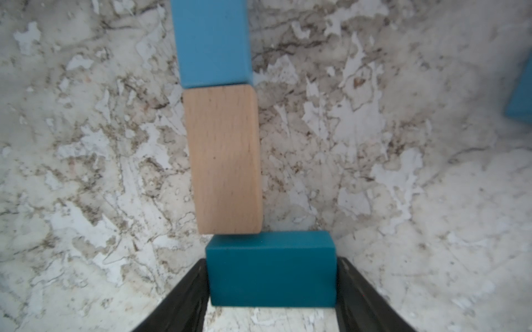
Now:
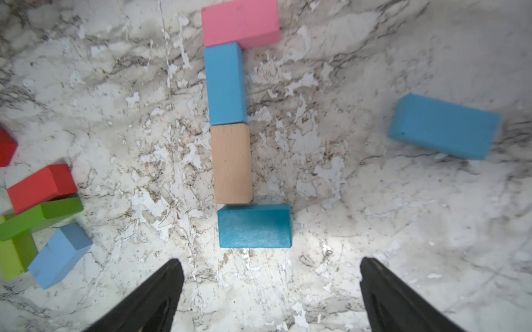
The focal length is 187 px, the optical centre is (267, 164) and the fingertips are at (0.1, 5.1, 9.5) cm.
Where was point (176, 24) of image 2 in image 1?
out of view
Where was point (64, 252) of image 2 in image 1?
out of view
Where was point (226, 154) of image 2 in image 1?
[216, 146]
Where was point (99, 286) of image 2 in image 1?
out of view
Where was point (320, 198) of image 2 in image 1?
[377, 218]
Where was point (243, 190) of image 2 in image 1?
[248, 211]
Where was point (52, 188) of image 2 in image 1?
out of view
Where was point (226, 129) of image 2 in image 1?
[215, 97]
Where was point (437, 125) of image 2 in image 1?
out of view
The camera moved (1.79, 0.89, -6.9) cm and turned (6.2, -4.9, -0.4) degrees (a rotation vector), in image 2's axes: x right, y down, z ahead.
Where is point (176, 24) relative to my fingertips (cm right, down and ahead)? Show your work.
Same point in image 1: out of view, so can't triangulate
Estimated depth ≈ 16.6 cm
Right of the camera ≈ -8.1 cm
Down from the camera ≈ -11.7 cm
From the fingertips = (right, down, depth) - fingertips = (-8.1, -11.7, 16.6) - (0.1, 5.1, 9.5) = (-8.2, -16.8, 7.1) cm
Would closing now pinch that exact spot? no
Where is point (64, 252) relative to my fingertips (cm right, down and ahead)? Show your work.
Same point in image 1: out of view, so can't triangulate
Estimated depth ≈ 17.9 cm
Right of the camera ≈ -19.6 cm
Down from the camera ≈ 7.8 cm
From the fingertips = (right, down, depth) - fingertips = (-19.6, 7.8, 17.9) - (0.1, 5.1, 9.5) = (-19.7, 2.7, 8.4) cm
Would closing now pinch that exact spot? no
